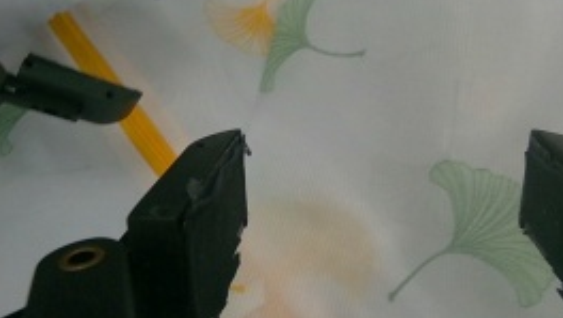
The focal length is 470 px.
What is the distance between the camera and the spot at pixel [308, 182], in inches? 7.7 in
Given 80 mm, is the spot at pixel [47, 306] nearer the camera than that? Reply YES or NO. YES
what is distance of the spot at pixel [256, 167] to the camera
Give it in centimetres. 20.3 cm
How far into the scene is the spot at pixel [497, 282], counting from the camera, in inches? 6.3 in
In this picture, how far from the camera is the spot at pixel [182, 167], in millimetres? 86 mm
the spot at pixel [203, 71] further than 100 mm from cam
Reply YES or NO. YES
